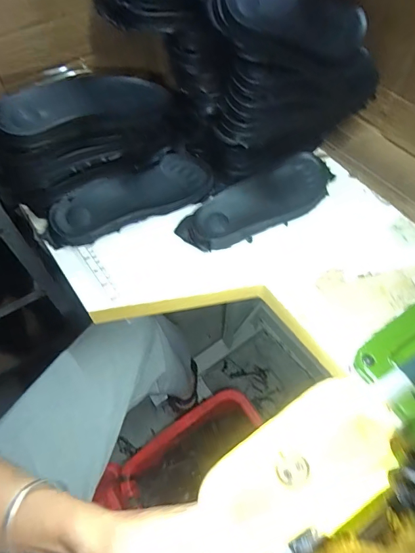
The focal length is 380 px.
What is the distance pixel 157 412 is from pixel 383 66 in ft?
3.43

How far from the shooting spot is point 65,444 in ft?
1.74

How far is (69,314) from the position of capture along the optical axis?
1054 millimetres

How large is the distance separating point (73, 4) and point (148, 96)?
0.480 ft

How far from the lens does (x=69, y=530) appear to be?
0.28 metres

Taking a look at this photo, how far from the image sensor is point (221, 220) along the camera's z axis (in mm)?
539

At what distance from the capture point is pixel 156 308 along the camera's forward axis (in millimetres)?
493

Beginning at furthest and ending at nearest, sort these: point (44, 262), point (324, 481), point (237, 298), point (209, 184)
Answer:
1. point (44, 262)
2. point (209, 184)
3. point (237, 298)
4. point (324, 481)

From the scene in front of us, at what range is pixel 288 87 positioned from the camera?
0.52 meters

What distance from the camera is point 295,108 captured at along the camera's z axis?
0.53m

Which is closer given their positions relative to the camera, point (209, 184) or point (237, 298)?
point (237, 298)

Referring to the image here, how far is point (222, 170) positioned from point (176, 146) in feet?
0.26

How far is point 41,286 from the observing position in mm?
935

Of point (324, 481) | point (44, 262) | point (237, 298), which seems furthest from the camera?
point (44, 262)

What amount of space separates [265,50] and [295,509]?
0.54 m

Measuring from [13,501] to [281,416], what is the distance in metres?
0.29

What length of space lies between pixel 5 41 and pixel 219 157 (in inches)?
12.97

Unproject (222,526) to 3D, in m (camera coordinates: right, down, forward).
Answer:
(0.005, 0.088, 0.133)

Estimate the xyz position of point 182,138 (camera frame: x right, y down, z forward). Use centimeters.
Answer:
(-3.7, -20.9, 57.4)

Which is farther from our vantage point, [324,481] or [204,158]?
[204,158]

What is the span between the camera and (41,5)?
49.3 centimetres

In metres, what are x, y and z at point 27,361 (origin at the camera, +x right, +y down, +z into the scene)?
(-0.527, 0.248, 1.104)
